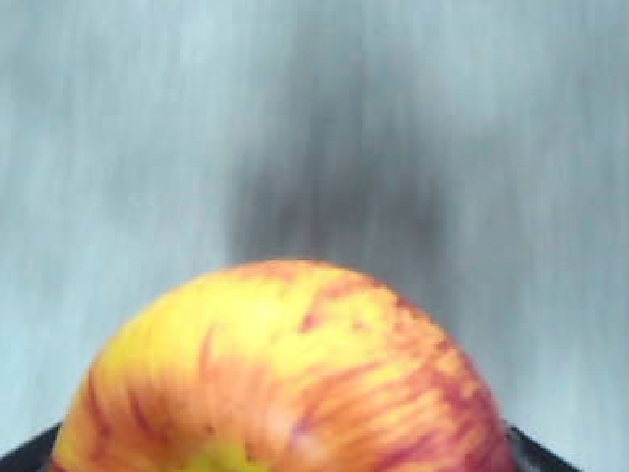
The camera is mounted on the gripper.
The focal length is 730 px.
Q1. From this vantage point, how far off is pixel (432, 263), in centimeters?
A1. Somewhere near 16.8 cm.

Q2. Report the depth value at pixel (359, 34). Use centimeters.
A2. The depth is 17.1 cm.

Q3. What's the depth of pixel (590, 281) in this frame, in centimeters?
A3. About 16.1 cm.

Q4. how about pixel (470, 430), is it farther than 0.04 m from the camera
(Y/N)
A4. Y

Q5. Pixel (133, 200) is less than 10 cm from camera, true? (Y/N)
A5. N

